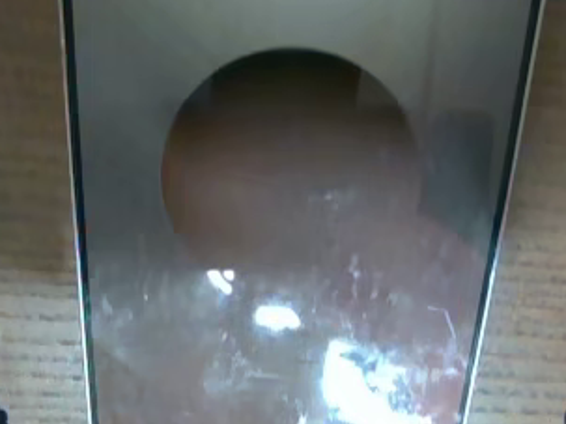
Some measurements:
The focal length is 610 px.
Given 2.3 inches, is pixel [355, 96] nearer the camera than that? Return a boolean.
false
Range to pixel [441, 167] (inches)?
4.2
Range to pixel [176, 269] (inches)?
4.4
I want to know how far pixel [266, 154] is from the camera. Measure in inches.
4.2
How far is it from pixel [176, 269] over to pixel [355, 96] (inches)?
1.8
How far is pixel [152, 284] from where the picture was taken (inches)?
4.5
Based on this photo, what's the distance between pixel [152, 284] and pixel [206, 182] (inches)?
0.9
